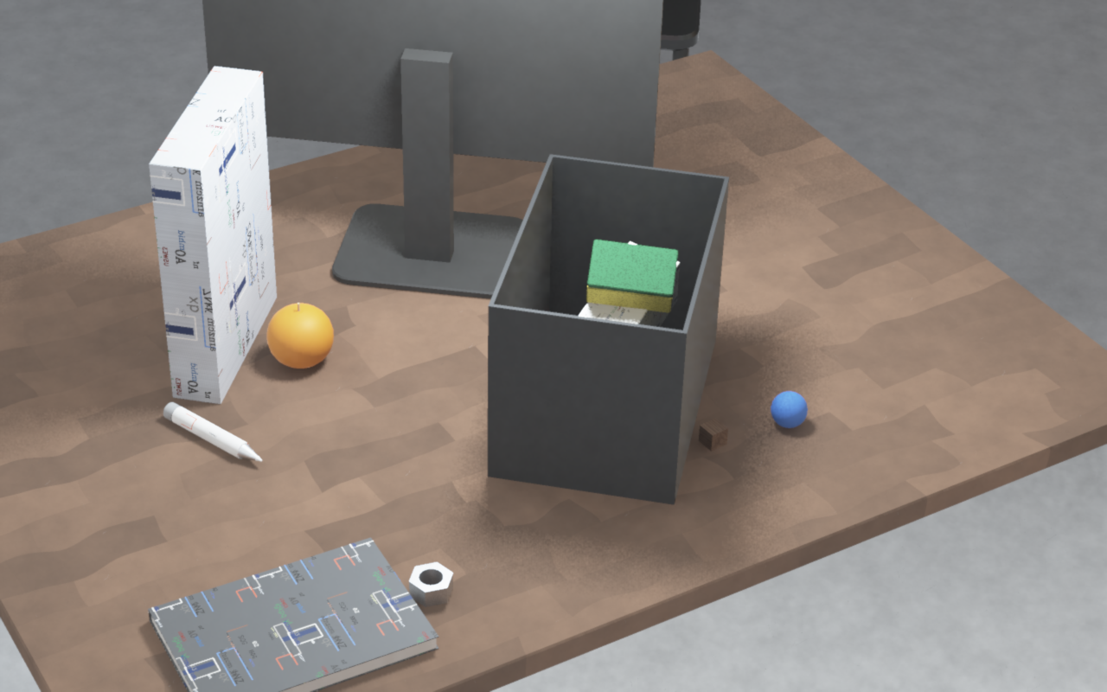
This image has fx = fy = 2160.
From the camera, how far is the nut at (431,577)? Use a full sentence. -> The nut at (431,577) sits 214 centimeters from the camera.
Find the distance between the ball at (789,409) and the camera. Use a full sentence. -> Seen from the camera, the ball at (789,409) lies at a depth of 233 centimeters.
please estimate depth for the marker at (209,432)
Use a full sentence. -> From the viewpoint of this photo, the marker at (209,432) is 230 centimeters away.
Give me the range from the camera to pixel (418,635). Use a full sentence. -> The camera sees pixel (418,635) at a depth of 206 centimeters.
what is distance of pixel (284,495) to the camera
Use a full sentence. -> The camera is separated from pixel (284,495) by 225 centimeters.
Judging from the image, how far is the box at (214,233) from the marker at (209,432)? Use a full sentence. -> Taking depth into account, the box at (214,233) and the marker at (209,432) are 21 centimeters apart.
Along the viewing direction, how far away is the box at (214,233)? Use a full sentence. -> The estimated depth of the box at (214,233) from the camera is 227 centimeters.
